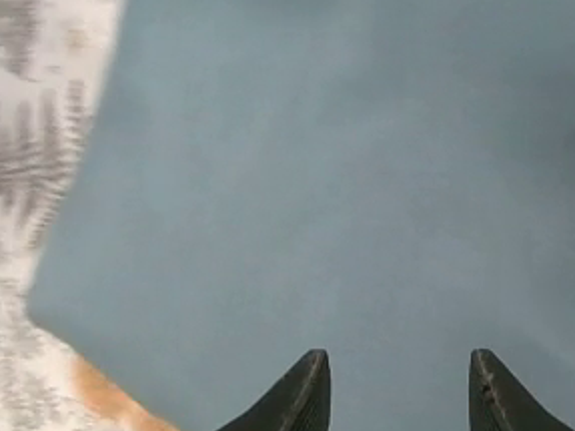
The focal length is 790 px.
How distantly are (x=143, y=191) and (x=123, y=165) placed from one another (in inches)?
0.67

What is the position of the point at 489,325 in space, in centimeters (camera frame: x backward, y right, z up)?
(-27.4, 7.2, -3.9)

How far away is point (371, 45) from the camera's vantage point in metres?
0.30

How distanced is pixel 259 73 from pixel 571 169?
0.14m

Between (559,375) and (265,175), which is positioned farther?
(265,175)

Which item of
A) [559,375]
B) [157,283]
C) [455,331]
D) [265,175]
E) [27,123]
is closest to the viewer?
[559,375]

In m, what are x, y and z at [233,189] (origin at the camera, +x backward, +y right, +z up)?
(-0.339, -0.022, 0.011)

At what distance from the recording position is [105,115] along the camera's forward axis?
0.38 m

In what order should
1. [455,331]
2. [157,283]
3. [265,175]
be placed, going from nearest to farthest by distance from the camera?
[455,331]
[265,175]
[157,283]

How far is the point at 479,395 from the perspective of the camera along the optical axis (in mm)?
118

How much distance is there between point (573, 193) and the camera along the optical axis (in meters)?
0.26

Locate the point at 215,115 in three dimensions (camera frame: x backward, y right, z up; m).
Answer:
(-0.344, -0.029, 0.042)

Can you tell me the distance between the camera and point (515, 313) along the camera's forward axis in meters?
0.27

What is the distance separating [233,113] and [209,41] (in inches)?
1.29

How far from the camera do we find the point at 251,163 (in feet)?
1.09

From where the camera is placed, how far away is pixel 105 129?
1.249 ft

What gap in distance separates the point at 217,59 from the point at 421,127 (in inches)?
3.93

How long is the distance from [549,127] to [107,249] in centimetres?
21.6

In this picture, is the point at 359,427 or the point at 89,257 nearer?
the point at 359,427

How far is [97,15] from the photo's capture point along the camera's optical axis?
0.38 m

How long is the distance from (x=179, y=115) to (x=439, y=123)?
0.12 meters

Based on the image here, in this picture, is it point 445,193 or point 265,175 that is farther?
point 265,175

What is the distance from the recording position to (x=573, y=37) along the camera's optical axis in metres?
0.26
